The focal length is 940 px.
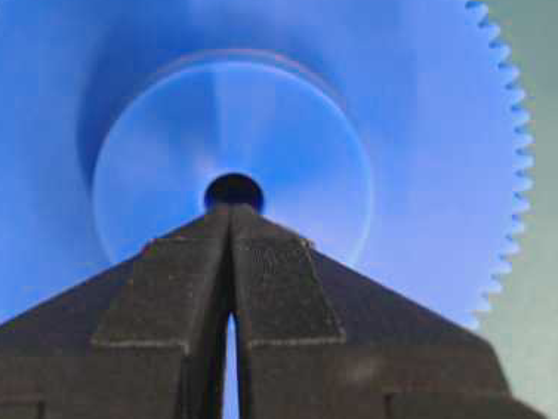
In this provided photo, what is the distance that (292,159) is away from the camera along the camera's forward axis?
7.40 inches

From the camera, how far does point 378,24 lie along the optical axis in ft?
0.619

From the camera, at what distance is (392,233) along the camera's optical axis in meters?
0.203

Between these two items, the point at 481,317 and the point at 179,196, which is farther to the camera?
the point at 481,317

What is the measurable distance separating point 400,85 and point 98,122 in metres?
0.062

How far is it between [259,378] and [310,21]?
108 millimetres

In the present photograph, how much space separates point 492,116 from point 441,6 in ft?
0.083

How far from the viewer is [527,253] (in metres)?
0.220

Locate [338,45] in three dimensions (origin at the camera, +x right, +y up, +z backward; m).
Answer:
(0.012, 0.033, -0.189)

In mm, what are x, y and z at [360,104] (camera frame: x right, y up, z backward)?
(17, 22, -193)

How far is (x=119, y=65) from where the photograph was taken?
0.616 feet

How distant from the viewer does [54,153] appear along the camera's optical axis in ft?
0.634

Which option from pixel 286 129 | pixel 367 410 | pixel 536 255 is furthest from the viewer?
pixel 536 255

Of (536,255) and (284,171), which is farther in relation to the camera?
(536,255)

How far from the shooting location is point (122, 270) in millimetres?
127

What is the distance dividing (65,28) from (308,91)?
0.050 metres

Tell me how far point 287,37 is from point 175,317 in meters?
0.092

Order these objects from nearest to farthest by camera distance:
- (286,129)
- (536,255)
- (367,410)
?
(367,410) → (286,129) → (536,255)

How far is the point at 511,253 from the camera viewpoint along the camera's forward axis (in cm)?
21.9

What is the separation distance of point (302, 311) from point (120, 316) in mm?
21

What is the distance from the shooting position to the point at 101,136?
19.2 centimetres

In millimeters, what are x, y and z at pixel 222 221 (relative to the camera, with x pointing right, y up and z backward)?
(-9, -2, -153)

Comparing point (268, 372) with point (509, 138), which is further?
point (509, 138)
